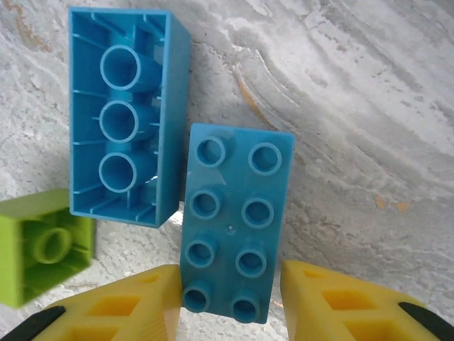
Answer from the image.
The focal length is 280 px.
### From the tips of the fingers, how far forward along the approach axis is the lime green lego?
0.8cm from the fingertips.

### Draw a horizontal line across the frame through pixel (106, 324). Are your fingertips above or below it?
The fingertips appear above pixel (106, 324) in the frame.

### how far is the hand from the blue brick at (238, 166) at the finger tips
My estimate: 3.8cm.

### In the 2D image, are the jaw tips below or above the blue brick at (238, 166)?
The jaw tips appear below the blue brick at (238, 166) in the 2D image.

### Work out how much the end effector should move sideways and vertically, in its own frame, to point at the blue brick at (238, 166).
It's 0.2cm right and 3.7cm up in the gripper's frame.

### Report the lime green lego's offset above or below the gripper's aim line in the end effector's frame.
Jog 0.7cm up.

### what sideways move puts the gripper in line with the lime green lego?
Estimate: 6.6cm left.

